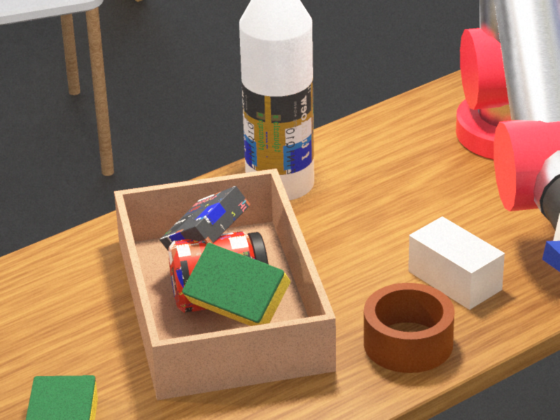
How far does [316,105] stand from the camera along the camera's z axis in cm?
409.4

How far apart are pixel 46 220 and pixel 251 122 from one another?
5.652 feet

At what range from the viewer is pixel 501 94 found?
2140 millimetres

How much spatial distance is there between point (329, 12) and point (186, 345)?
2.79m

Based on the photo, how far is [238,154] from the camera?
3923mm

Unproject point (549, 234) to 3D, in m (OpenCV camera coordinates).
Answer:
(0.329, 0.030, 2.050)

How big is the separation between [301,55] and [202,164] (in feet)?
6.20

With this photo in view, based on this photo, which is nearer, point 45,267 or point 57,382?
point 57,382

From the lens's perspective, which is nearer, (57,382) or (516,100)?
(57,382)

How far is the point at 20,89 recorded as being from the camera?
13.743ft

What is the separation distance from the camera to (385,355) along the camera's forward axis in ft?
6.04

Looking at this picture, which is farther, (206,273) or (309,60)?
(309,60)

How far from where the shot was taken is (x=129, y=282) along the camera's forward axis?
6.511 ft

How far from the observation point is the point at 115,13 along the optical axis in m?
4.50

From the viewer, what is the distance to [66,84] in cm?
420.3

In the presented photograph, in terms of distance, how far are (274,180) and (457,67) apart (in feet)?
7.45

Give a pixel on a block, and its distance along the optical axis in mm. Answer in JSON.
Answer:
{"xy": [456, 262], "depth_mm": 1920}

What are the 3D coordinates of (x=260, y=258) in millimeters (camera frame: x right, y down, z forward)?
(-23, 55, 1902)
